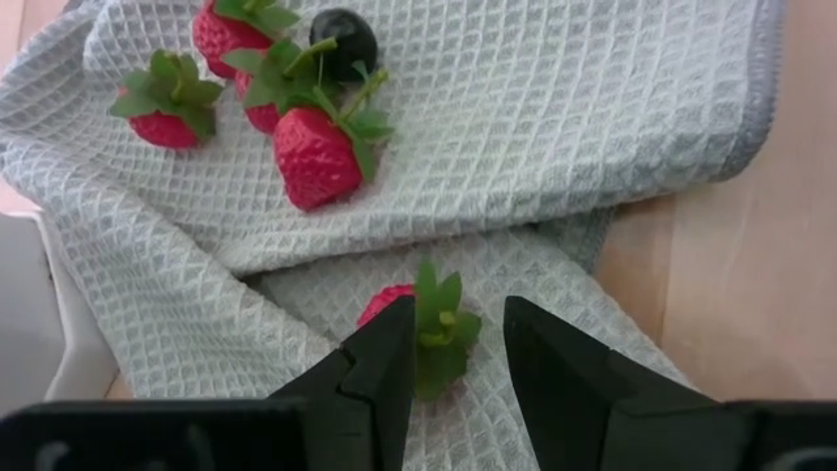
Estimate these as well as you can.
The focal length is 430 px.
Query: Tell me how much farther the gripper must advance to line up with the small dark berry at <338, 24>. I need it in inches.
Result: 2.7 inches
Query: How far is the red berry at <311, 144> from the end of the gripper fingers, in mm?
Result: 68 millimetres
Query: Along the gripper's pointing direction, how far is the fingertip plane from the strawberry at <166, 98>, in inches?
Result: 3.1 inches
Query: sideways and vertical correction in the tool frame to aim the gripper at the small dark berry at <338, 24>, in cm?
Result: left: 4.0 centimetres, up: 7.6 centimetres
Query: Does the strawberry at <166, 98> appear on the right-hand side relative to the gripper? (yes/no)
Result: no
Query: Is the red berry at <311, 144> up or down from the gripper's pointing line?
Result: up
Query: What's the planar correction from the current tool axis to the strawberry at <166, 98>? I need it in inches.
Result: left: 4.4 inches, up: 2.0 inches
